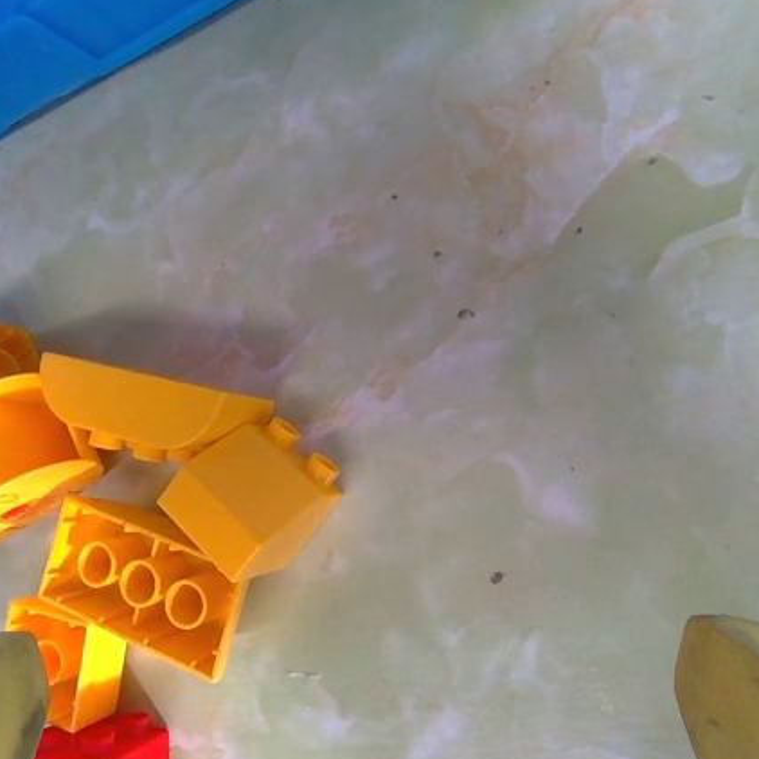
In this image, is the yellow-orange lego near [247, 499] less than 23 cm from the tips of the fingers? (yes/no)
yes

